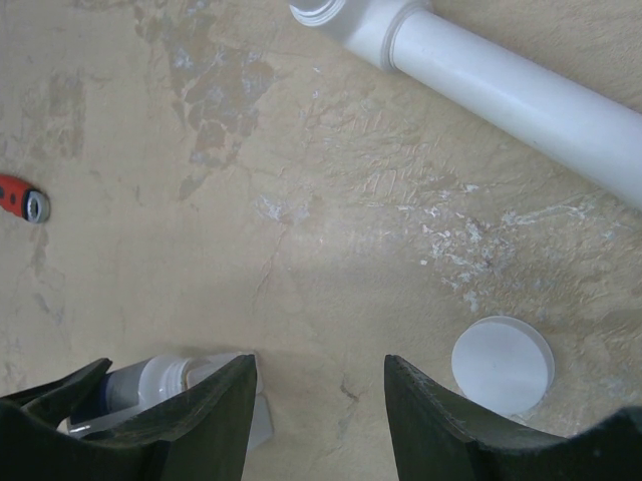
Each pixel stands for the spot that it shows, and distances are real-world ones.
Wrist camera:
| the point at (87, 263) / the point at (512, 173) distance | 15 inches |
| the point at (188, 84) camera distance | 12 inches |
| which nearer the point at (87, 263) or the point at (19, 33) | the point at (87, 263) |
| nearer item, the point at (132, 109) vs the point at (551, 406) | the point at (551, 406) |
